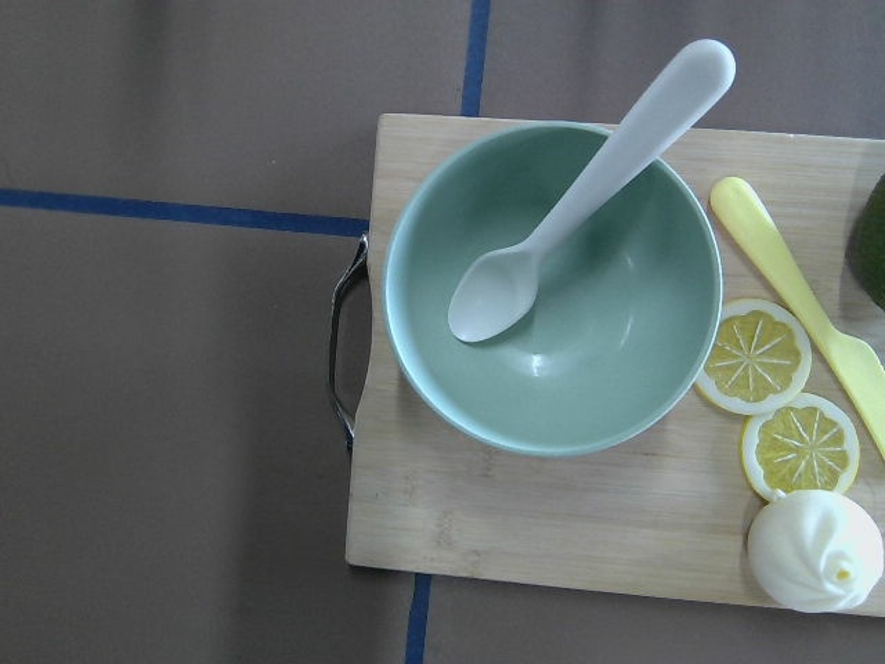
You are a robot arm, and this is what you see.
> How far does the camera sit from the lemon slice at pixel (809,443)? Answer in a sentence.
The lemon slice at pixel (809,443) sits about 32.3cm away.
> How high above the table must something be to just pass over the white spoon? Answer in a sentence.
Its top is 11.5cm up.
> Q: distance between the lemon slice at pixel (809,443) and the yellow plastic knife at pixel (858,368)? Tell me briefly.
roughly 4.5cm
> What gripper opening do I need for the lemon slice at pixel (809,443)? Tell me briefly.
5.8cm, roughly.
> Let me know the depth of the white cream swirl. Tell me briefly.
About 29.5cm.
